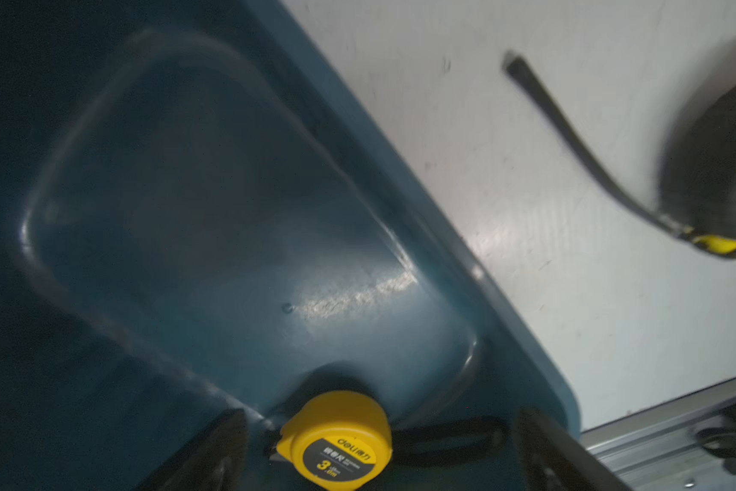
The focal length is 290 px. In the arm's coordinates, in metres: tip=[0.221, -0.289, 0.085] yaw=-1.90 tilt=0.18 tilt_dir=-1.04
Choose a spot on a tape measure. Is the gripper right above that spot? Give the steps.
Tape measure: at (334, 439)
Going straight down, the gripper lands at: (345, 303)
Offset right in the picture ≈ -0.009 m
Offset up in the picture ≈ -0.059 m
Picture right, in the arm's axes = (cos(yaw), sin(yaw)) = (cos(-1.90), sin(-1.90)) = (-0.323, -0.946)
Picture up, in the arm's axes = (-sin(yaw), cos(yaw)) = (0.946, -0.323)
Move = offset right × picture right + offset up × picture up = -0.009 × (-0.323, -0.946) + (-0.059) × (0.946, -0.323) = (-0.053, 0.028) m
Target = tip + move = (0.221, -0.289) + (-0.053, 0.028) = (0.168, -0.261) m
Length of the move = √((-0.053)² + 0.028²) = 0.060 m
Lined up (within 0.02 m)? 0.060 ≥ 0.02, so no
